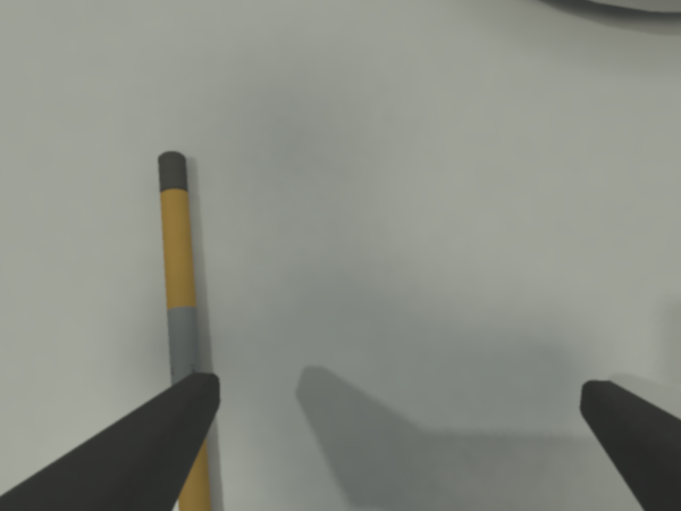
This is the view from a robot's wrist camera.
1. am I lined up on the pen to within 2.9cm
no
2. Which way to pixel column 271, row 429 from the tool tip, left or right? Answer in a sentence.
To bring the tool in line with pixel column 271, row 429, nudge it left.
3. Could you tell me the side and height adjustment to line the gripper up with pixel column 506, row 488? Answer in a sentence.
To face pixel column 506, row 488 head-on, the hand should translate 3.1cm to the right and 3.6cm down.
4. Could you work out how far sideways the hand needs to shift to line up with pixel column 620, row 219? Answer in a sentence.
The left/right gap between the gripper fingers and pixel column 620, row 219 measures 6.9cm to the right.
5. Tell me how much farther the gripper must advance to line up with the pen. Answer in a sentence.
Ignoring sideways offset, the pen is ahead of the fingertips along the gripper's pointing direction by 3.9cm.
